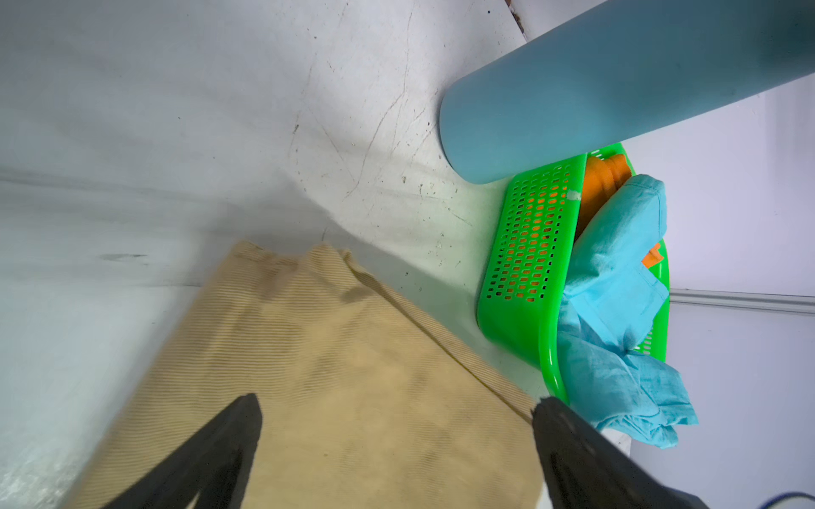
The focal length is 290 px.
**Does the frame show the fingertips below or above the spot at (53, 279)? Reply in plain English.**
In the frame, the fingertips are below the spot at (53, 279).

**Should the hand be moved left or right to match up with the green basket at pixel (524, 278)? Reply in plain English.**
In this image, the green basket at pixel (524, 278) sits on the gripper's right.

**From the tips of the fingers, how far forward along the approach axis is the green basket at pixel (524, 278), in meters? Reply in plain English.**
To be level with the green basket at pixel (524, 278), the gripper must still advance 0.160 meters.

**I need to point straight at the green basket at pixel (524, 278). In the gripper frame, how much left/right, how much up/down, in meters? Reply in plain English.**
To line the gripper up with the green basket at pixel (524, 278) in its own frame, it should move 0.111 meters to the right and 0.051 meters down.

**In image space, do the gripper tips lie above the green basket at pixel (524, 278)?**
No.

